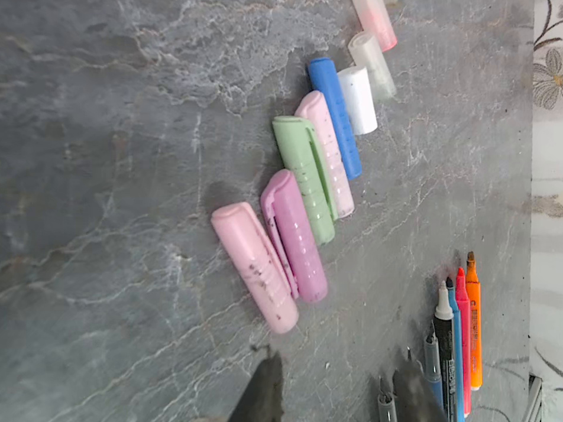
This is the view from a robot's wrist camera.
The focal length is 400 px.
Q: Please estimate how far the table seen at (6,45) lies from the caps seen at (306,182). Answer in inches.
A: 4 inches
Q: In this image, which is closer: the table seen at (6,45) or the pink cap seen at (254,274)?
A: The table
Q: Please determine how far apart the spot at (185,292) and the pink cap seen at (254,274) are. Answer in inches.
A: 1 inch
Q: Could you work out the distance between the spot at (196,239) and the spot at (382,145), in inches?
A: 5 inches
Q: Between the spot at (71,375) and the spot at (313,234), what's the distance, in inches?
A: 4 inches
Q: Is the caps seen at (306,182) out past 10 inches from the camera?
A: No
